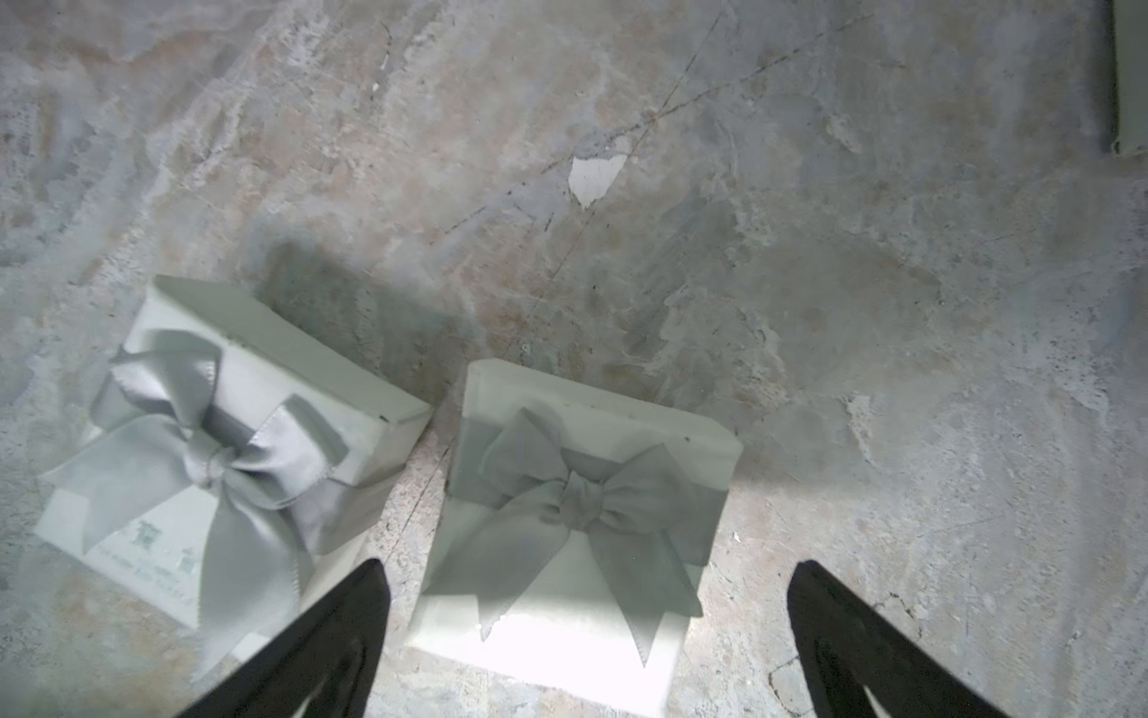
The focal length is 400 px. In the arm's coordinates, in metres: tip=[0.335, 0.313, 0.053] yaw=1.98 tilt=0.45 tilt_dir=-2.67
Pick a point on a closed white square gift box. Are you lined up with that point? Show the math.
Closed white square gift box: pixel (577, 528)
Going straight down, the gripper lands at: (587, 564)
Error right in the image ≈ -0.002 m
Error up in the image ≈ 0.008 m
Image right, in the arm's axes = (cos(yaw), sin(yaw)) = (cos(1.98), sin(1.98)) = (-0.398, 0.917)
Image up, in the arm's axes = (-sin(yaw), cos(yaw)) = (-0.917, -0.398)
Move = error right × image right + error up × image up = -0.002 × (-0.398, 0.917) + 0.008 × (-0.917, -0.398) = (-0.007, -0.005) m
Goal = tip + move = (0.335, 0.313) + (-0.007, -0.005) = (0.328, 0.308) m
Distance to move = √((-0.007)² + (-0.005)²) = 0.009 m
Lined up (within 0.02 m)? 0.009 < 0.02, so yes
